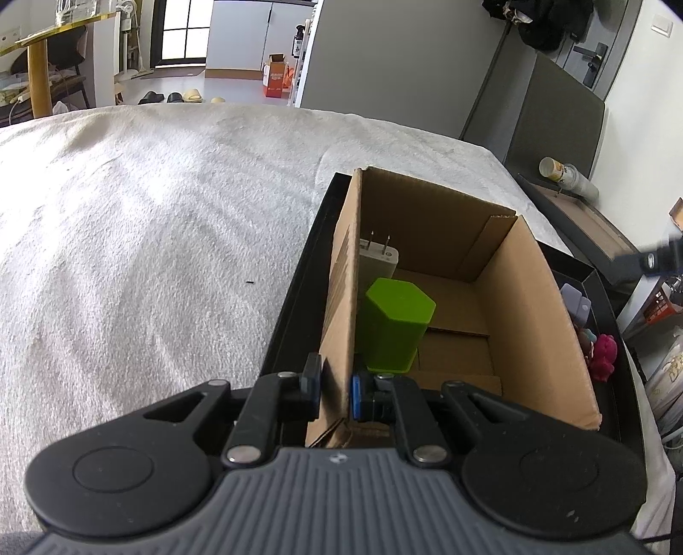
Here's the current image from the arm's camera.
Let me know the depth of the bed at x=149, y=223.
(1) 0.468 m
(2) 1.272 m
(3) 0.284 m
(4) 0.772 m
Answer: (3) 0.284 m
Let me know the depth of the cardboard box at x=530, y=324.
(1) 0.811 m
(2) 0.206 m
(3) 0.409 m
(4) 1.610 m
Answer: (2) 0.206 m
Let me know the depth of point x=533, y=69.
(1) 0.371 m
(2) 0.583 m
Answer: (2) 0.583 m
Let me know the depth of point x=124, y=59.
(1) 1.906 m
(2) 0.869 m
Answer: (1) 1.906 m
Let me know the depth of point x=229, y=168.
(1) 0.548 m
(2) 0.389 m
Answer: (2) 0.389 m
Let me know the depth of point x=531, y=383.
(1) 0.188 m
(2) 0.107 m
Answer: (1) 0.188 m
